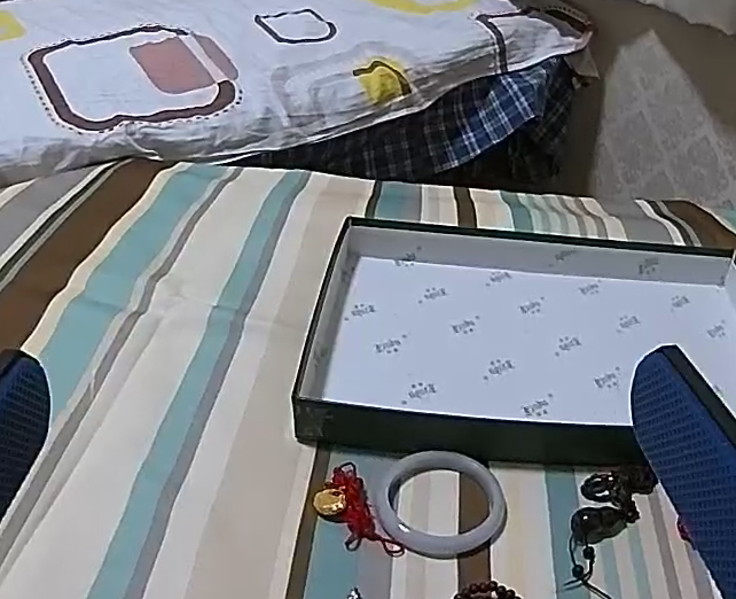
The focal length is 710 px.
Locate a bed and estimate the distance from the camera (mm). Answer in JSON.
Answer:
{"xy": [68, 60], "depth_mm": 809}

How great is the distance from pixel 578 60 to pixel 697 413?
1209mm

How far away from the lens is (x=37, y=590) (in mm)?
305

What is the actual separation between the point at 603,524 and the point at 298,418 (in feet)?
0.590

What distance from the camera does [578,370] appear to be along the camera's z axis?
472 millimetres

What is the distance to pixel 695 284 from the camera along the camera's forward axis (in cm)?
55.7

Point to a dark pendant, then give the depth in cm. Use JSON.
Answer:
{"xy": [605, 507], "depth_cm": 36.2}

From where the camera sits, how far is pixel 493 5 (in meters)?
1.155

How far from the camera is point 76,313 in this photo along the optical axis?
485 mm

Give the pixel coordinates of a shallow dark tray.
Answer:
[329, 324]

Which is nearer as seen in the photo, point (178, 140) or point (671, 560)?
point (671, 560)

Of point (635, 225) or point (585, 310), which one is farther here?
point (635, 225)

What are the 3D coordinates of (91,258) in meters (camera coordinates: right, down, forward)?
(-0.223, -0.027, 0.542)

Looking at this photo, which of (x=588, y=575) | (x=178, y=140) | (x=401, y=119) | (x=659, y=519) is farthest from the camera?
(x=401, y=119)

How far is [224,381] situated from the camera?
447 mm

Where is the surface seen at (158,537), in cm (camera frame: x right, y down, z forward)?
(-10.6, 12.8, 34.5)

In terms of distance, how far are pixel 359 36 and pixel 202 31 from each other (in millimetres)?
237

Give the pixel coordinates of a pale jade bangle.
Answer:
[406,504]

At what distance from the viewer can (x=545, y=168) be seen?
133.6 cm

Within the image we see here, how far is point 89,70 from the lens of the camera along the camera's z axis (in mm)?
804

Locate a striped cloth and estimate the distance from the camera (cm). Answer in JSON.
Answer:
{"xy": [158, 314], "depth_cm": 49.3}

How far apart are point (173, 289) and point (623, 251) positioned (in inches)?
13.99
